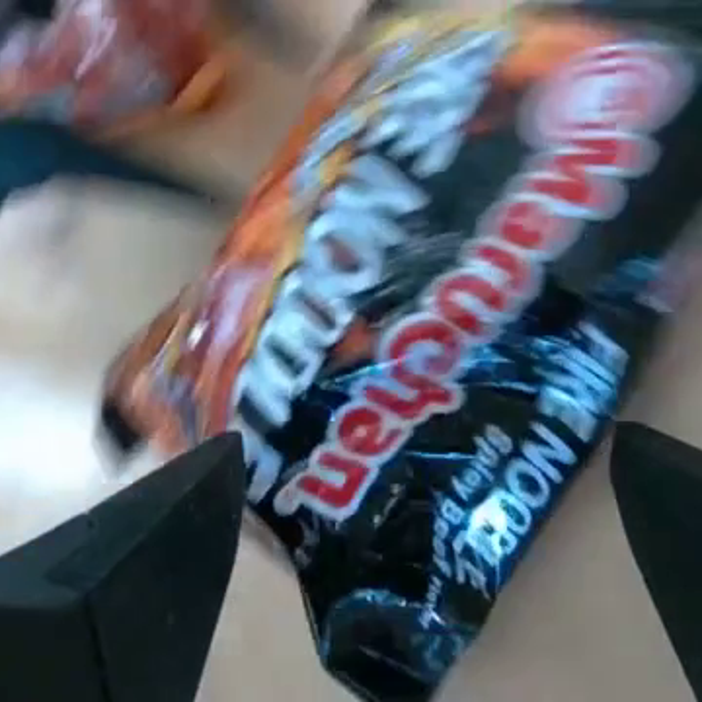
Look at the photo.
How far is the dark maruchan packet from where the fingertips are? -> 0.9 in.
